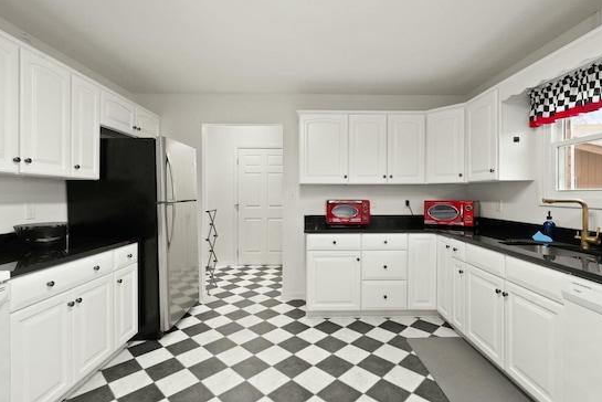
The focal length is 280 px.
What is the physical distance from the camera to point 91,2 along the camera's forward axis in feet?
5.98

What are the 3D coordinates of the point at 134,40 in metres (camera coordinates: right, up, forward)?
(-1.29, 1.26, 2.26)

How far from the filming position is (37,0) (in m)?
1.82

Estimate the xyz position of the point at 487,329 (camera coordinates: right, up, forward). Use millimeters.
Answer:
(1338, -916, 1971)

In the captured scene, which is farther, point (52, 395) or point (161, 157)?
point (161, 157)

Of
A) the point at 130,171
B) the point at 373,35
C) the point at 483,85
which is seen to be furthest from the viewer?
the point at 483,85

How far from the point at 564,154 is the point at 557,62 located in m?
0.74

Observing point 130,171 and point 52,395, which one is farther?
point 130,171

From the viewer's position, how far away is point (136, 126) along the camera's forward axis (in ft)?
9.52

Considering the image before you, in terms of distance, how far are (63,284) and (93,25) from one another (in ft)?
5.82

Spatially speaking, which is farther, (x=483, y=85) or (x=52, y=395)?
(x=483, y=85)

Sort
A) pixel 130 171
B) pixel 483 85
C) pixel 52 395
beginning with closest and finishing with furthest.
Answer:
pixel 52 395 → pixel 130 171 → pixel 483 85

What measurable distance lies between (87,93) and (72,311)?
63.0 inches

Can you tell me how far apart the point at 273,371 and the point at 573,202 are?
243 centimetres

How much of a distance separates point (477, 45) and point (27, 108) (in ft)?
10.6

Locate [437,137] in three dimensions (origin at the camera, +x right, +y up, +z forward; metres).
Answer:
(1.50, 0.69, 3.00)

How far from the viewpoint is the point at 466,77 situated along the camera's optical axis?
9.52ft

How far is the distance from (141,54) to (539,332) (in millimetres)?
3481

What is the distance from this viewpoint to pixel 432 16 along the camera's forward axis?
187cm

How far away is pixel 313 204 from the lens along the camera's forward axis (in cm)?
343

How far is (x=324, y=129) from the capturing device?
310 cm

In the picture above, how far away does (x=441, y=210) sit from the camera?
3.05m

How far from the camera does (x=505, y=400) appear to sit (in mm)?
1686
